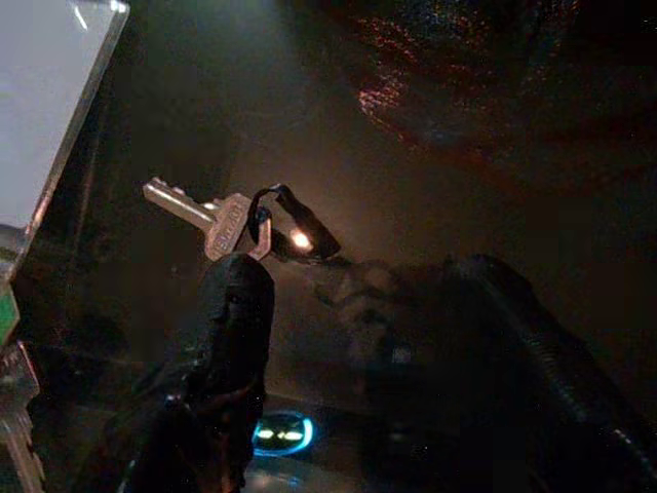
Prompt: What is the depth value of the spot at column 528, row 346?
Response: about 0.071m

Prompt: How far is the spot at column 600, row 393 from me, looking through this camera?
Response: about 0.062m

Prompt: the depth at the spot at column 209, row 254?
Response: about 0.125m

